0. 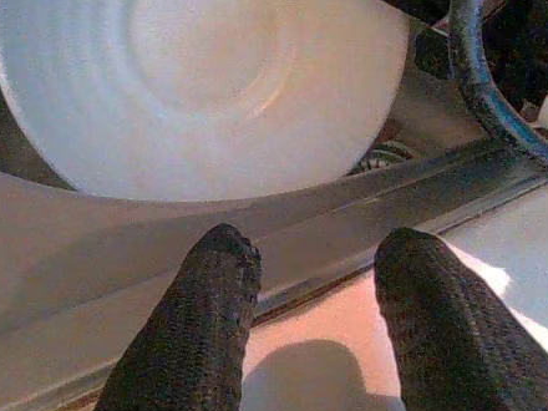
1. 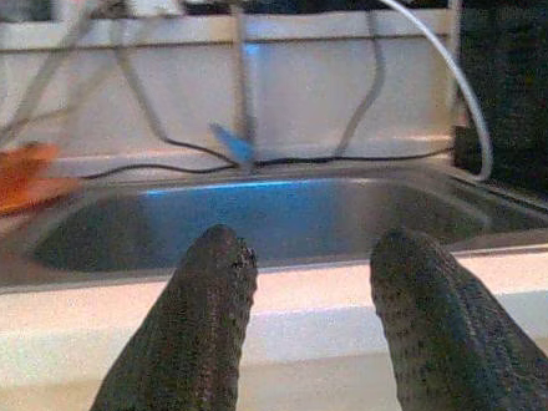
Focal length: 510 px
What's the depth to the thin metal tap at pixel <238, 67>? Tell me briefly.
76.9 centimeters from the camera.
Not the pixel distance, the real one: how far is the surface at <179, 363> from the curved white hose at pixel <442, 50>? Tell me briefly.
Roughly 60.1 centimeters.
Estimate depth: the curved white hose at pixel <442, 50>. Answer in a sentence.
I'd estimate 59.2 centimeters.
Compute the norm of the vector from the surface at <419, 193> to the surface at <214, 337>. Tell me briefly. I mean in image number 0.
Roughly 10.5 centimeters in a straight line.
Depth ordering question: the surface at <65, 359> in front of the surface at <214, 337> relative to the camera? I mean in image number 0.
no
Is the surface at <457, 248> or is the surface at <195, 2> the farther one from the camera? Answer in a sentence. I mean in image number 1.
It would be the surface at <195, 2>.
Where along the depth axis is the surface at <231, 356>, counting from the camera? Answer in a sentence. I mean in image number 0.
The surface at <231, 356> sits about 6.8 centimeters away.
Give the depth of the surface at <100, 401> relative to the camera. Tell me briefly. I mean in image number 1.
Depth: 6.5 centimeters.
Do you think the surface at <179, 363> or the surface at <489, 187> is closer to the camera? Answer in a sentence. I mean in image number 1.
The surface at <179, 363> is nearer the lens.
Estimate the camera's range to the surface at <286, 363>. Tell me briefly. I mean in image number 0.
Estimated at 10.8 centimeters.
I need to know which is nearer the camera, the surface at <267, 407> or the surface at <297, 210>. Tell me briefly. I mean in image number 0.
Should be the surface at <267, 407>.
